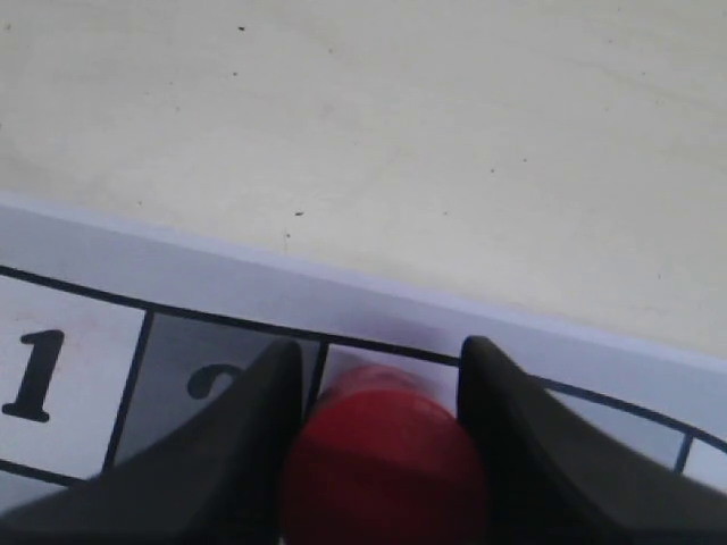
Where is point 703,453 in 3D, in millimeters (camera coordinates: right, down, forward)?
(85, 51, 141)

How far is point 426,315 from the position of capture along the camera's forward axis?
0.145 metres

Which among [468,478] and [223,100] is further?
[223,100]

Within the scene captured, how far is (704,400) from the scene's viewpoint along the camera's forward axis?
14.3cm

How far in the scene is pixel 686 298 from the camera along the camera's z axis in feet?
0.482

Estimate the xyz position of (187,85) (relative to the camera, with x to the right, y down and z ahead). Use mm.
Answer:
(-47, -45, 152)

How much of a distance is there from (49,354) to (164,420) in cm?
3.4

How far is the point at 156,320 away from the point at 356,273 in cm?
5.3

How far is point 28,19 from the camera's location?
0.154 meters

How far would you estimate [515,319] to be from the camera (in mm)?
145

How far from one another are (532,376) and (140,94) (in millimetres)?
127

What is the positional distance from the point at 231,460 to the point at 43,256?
10.4cm

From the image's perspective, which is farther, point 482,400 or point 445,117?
point 445,117

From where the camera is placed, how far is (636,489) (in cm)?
6.3

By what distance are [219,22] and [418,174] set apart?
6.9 centimetres

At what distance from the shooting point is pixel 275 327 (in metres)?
0.145

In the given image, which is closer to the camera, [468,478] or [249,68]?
[468,478]

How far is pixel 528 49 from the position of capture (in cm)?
15.5

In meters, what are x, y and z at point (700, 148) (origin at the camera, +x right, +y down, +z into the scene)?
(0.091, -0.027, 0.152)

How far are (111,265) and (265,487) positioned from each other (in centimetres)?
8.5

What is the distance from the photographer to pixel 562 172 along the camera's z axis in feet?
0.494
